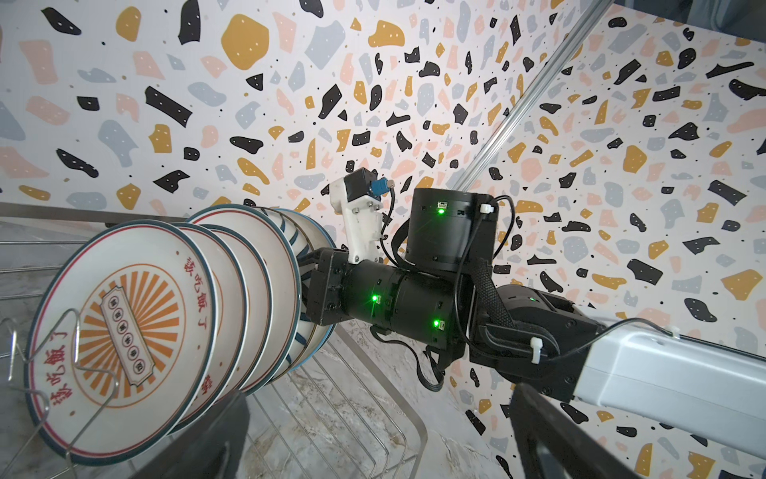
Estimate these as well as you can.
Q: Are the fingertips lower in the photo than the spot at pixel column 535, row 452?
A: no
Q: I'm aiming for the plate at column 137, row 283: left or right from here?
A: left
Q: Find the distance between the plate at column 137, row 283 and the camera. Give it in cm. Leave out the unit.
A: 24.4
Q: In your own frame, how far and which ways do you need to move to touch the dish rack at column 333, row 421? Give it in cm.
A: 6.4 to the left / 30.3 down / 19.2 forward
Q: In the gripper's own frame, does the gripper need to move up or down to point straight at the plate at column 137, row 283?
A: down
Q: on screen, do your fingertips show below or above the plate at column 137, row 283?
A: below
